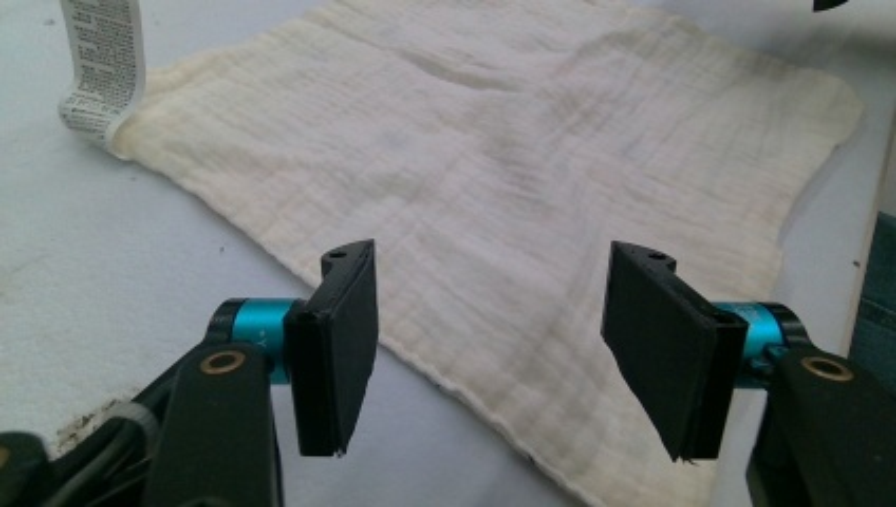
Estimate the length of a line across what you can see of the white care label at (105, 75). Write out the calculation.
Actual span ≈ 2.8 cm
Edges: (75, 75), (145, 76)
Span in the image = sqrt((145 - 75)^2 + (76 - 75)^2) = 70 px
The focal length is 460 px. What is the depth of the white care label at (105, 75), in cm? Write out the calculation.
Depth = focal length * actual span / span in the image = 460 * 2.8 / 70 = 18.4 cm
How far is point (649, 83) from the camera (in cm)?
26.4
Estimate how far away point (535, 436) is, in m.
0.138
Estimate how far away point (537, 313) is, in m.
0.164
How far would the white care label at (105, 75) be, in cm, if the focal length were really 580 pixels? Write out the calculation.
Depth = focal length * actual span / span in the image = 580 * 2.8 / 70 = 23.2 cm
